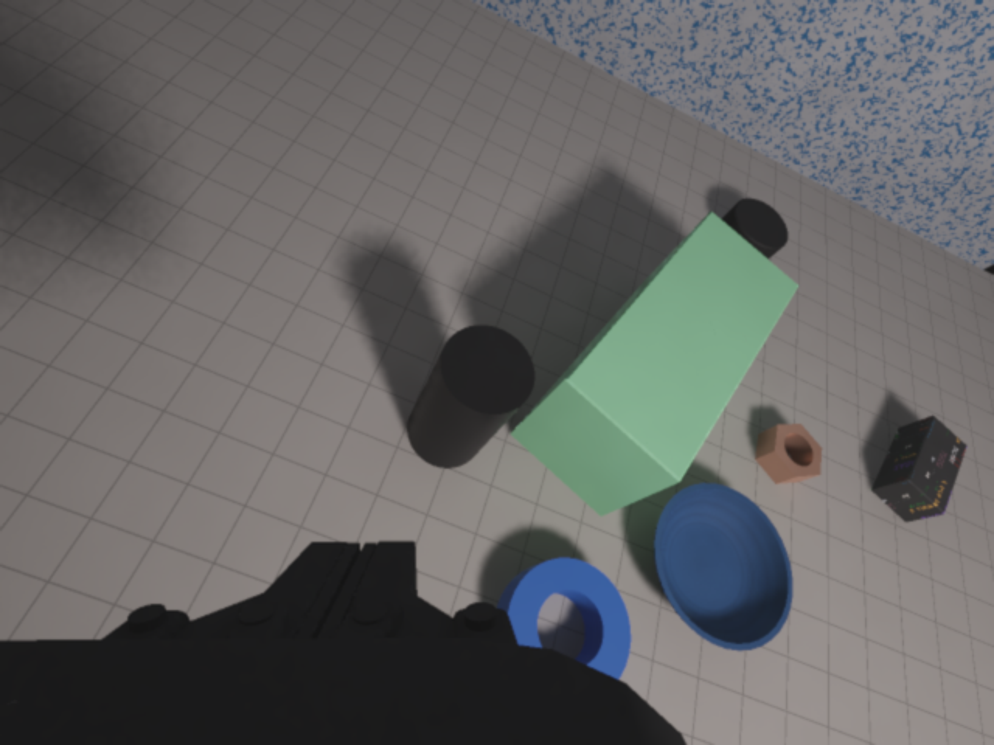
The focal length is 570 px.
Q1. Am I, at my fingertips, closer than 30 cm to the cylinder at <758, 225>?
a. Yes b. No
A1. b. No

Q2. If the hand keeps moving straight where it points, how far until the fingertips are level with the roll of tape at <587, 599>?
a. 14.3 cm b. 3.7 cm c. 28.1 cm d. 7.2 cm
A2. a. 14.3 cm

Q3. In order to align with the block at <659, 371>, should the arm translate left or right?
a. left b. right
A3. b. right

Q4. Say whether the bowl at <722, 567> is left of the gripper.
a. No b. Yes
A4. a. No

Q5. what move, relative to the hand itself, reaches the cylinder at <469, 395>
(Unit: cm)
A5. Right: 1.4 cm, up: 1.0 cm, forward: 11.9 cm

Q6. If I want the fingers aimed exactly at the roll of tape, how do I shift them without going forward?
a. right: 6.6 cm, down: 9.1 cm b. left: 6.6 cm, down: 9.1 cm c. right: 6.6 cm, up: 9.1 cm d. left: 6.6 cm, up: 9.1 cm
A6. a. right: 6.6 cm, down: 9.1 cm

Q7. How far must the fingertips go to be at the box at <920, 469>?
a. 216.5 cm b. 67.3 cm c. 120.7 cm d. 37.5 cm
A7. d. 37.5 cm

